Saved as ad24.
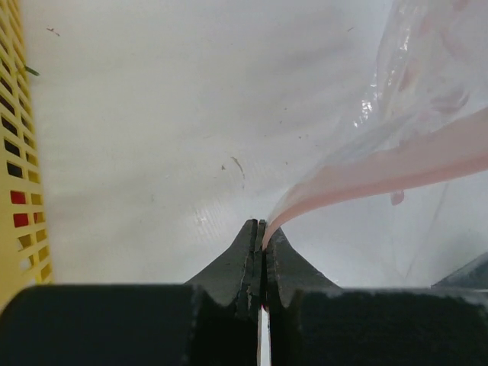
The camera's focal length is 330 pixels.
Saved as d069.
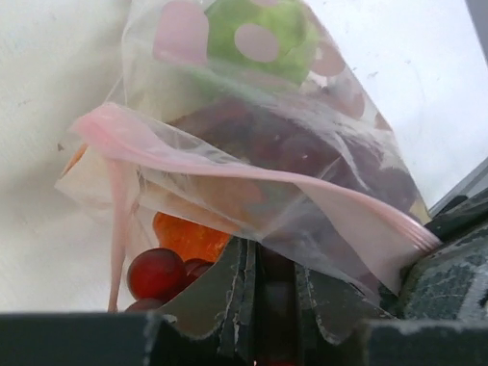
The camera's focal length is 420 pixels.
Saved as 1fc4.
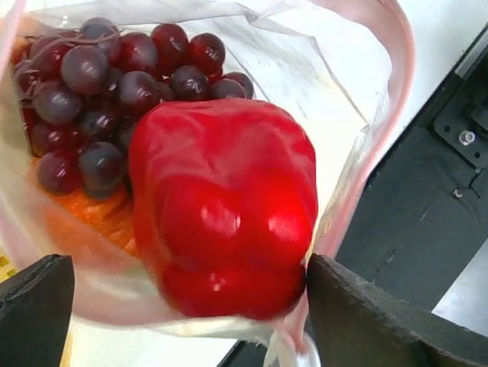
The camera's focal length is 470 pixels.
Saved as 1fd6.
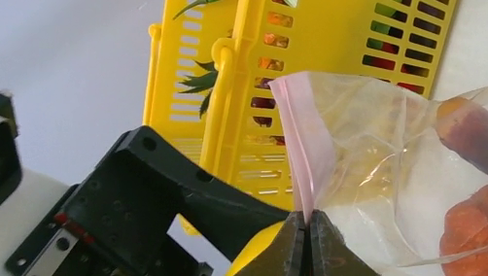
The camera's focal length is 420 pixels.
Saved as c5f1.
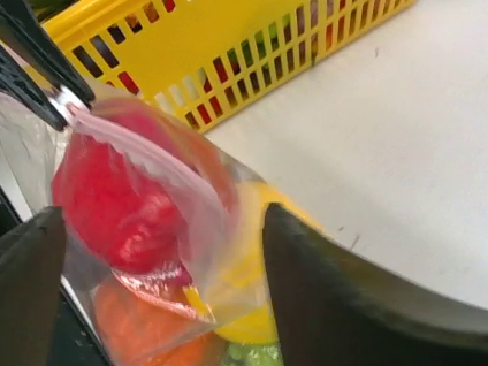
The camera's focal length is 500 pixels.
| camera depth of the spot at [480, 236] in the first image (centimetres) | 43.7 |
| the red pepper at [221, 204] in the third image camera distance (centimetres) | 12.8 |
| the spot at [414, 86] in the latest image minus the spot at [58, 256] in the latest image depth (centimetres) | 39.6 |
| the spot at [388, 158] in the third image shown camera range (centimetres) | 48.6 |
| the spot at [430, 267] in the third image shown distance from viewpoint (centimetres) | 49.1 |
